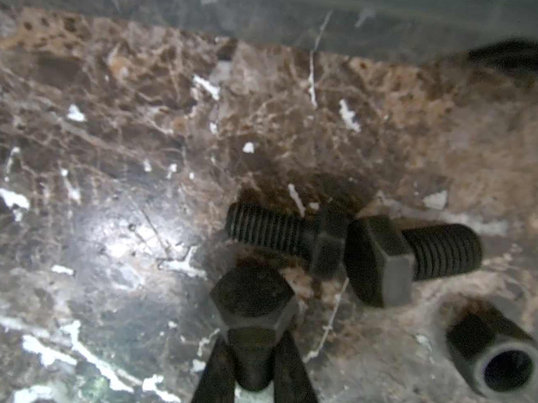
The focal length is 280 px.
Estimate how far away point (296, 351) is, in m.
0.083
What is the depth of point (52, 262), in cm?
9.3
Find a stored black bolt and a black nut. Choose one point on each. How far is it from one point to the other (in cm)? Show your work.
Stored black bolt: at (312, 239), depth ≈ 7.3 cm
Black nut: at (494, 353), depth ≈ 8.3 cm
Difference across the image ≈ 6.5 cm
Depth difference = 8.3 - 7.3 = 1.0 cm
Total distance = sqrt(difference across the image^2 + depth difference^2) = sqrt(6.5^2 + 1.0^2) = 6.6 cm
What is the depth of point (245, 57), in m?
0.078
